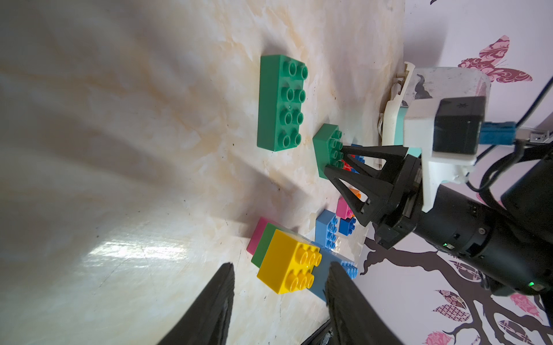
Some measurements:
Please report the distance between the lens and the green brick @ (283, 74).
13.3 cm
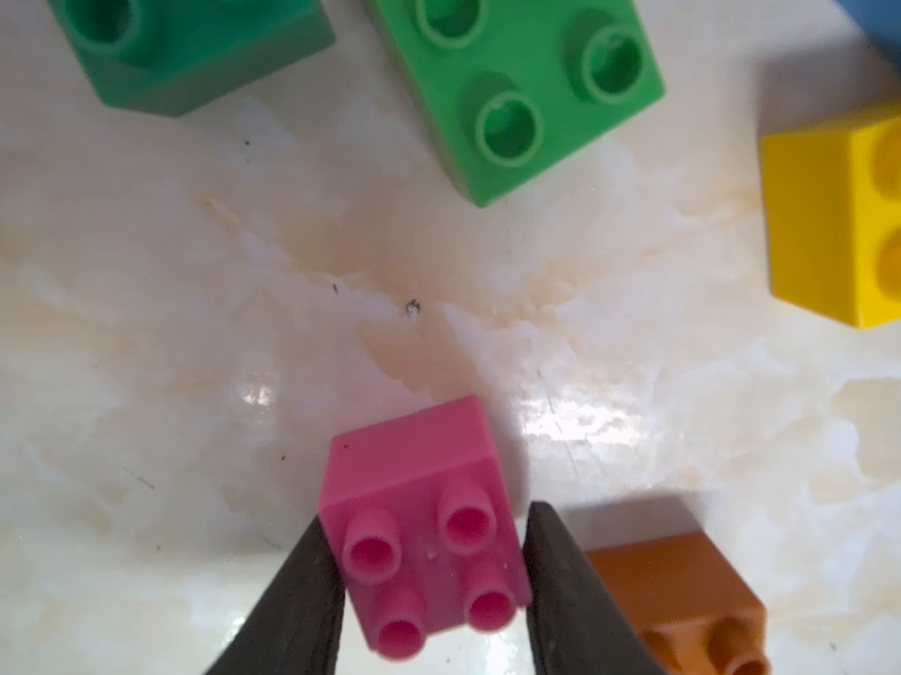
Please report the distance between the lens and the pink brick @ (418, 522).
7.6 cm
